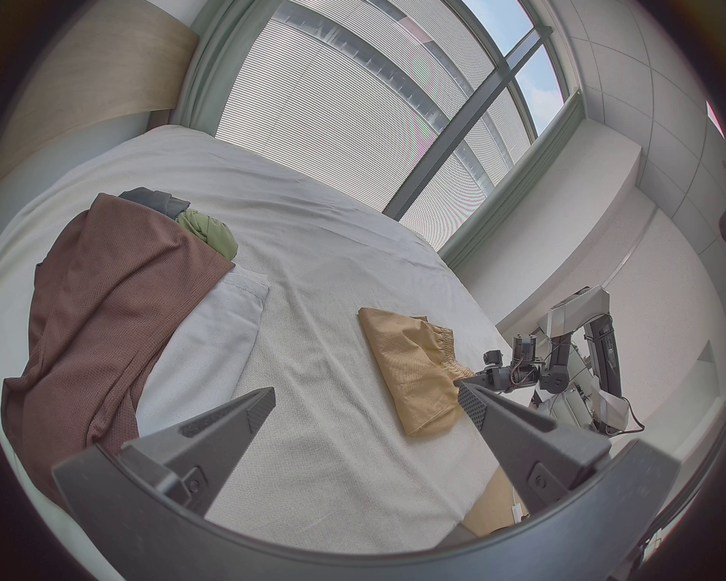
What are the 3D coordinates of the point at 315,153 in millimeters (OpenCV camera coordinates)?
(-299, -863, 1050)

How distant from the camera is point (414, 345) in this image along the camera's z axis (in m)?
0.372

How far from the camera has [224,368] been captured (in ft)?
0.600

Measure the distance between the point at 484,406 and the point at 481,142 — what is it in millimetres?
1935

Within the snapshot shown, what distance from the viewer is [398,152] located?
48.19 inches

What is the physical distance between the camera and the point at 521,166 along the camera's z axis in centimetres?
133.3

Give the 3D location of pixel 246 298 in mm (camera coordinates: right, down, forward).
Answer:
(-163, 9, 250)

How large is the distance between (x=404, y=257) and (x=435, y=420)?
27.51 inches

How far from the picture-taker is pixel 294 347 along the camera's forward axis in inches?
10.89

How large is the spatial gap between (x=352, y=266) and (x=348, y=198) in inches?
31.59

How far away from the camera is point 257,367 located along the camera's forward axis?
0.223m

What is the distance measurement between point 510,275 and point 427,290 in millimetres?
1579

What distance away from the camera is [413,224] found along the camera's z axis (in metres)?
1.625

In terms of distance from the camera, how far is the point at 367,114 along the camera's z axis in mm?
961

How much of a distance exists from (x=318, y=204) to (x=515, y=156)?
6.615ft

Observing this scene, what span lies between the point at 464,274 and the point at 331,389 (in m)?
2.199

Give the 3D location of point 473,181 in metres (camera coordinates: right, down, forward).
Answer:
(0.983, -0.978, 1.464)

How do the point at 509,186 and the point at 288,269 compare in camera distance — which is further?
the point at 509,186

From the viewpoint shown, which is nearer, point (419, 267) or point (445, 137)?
point (419, 267)

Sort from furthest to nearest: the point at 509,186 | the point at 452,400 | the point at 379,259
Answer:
the point at 509,186 > the point at 379,259 > the point at 452,400

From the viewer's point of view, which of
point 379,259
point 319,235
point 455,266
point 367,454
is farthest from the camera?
point 455,266

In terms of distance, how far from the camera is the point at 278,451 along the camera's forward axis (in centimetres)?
16.4

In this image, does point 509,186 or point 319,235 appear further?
point 509,186
